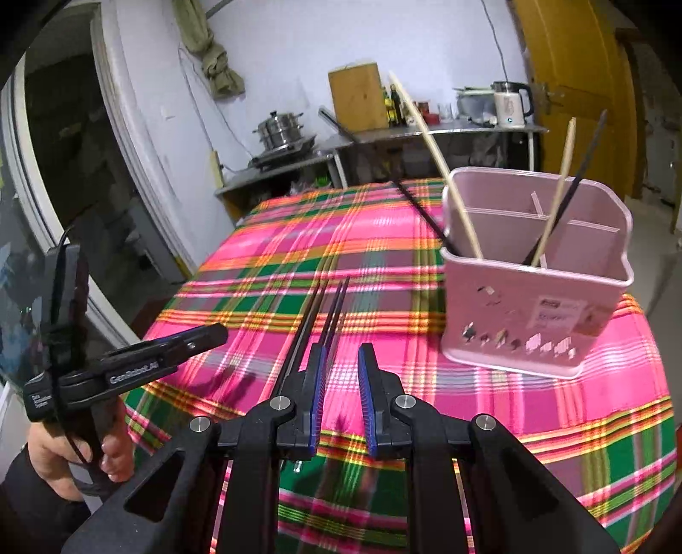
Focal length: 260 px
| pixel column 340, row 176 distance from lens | 4 ft |
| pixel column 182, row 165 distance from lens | 4 ft |
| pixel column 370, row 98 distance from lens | 4 ft |
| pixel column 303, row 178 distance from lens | 4 ft |
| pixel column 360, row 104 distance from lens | 4 ft |
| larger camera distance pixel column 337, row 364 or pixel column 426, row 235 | Pixel column 426, row 235 |
